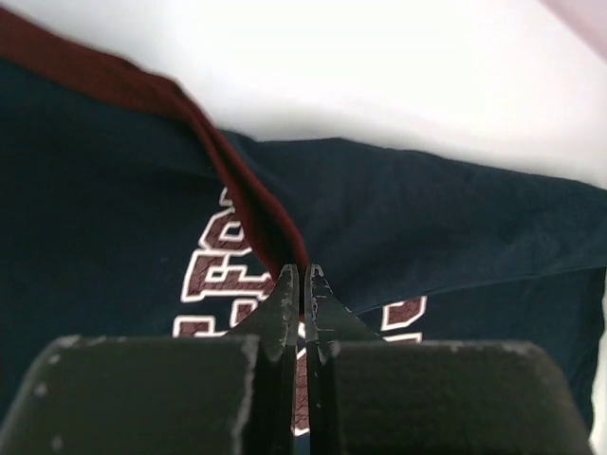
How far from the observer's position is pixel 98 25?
0.542ft

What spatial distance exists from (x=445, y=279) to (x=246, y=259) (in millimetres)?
143

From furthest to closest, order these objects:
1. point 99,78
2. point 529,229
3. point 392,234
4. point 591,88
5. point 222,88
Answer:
point 591,88 → point 529,229 → point 392,234 → point 222,88 → point 99,78

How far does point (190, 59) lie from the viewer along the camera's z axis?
18.5 cm

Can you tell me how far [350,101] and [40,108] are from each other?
0.163 m

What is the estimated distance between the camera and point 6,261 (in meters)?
0.155

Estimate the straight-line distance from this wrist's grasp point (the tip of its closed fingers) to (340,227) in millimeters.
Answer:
81

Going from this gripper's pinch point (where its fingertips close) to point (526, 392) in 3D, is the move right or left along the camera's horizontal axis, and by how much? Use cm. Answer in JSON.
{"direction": "right", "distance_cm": 2.1}

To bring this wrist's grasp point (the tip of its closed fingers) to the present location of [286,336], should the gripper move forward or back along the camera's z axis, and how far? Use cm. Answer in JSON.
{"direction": "back", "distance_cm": 6.9}

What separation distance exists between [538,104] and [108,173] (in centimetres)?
35.2

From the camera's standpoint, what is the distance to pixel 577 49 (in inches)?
13.92

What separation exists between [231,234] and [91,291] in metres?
0.071

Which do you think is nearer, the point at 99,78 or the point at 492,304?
the point at 99,78

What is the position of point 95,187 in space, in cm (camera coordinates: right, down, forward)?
(-9.6, -2.0, 16.8)

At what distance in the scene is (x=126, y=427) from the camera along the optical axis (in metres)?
0.030

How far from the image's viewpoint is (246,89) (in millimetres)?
201

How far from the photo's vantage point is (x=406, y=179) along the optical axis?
25.3 centimetres

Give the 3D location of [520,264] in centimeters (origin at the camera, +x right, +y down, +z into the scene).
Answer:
(17.4, 2.8, 30.0)

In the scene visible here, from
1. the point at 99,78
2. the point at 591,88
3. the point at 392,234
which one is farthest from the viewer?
the point at 591,88

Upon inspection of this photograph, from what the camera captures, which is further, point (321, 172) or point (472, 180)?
point (472, 180)

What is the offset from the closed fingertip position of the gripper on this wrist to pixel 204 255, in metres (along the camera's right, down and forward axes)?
(-0.052, -0.005, 0.045)

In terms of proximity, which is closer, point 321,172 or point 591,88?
point 321,172

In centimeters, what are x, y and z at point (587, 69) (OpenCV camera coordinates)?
(28.0, -16.1, 36.6)

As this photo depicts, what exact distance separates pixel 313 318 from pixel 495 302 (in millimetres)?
287

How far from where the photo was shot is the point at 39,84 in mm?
155

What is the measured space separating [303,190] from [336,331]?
140mm

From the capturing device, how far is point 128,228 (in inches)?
6.93
